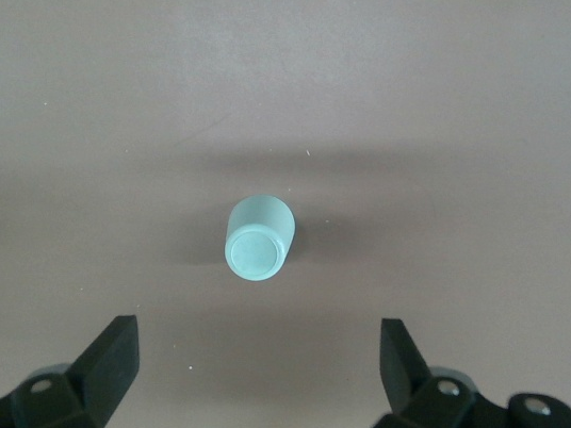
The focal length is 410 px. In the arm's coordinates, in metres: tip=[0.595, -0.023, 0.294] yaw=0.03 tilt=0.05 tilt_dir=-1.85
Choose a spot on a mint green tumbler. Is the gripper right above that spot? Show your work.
Mint green tumbler: pixel (261, 227)
Going straight down, the gripper lands at: (282, 189)
Gap right in the picture ≈ -0.019 m
Gap up in the picture ≈ -0.020 m
Picture right, in the arm's axes = (cos(yaw), sin(yaw)) = (cos(0.03), sin(0.03)) = (1.000, 0.030)
Picture up, in the arm's axes = (-sin(yaw), cos(yaw)) = (-0.030, 1.000)
Move = gap right × picture right + gap up × picture up = -0.019 × (1.000, 0.030) + (-0.020) × (-0.030, 1.000) = (-0.018, -0.021) m
Target = tip + move = (0.595, -0.023) + (-0.018, -0.021) = (0.577, -0.044) m
Distance to move = √((-0.018)² + (-0.021)²) = 0.028 m
Lined up (within 0.02 m)? 0.028 ≥ 0.02, so no
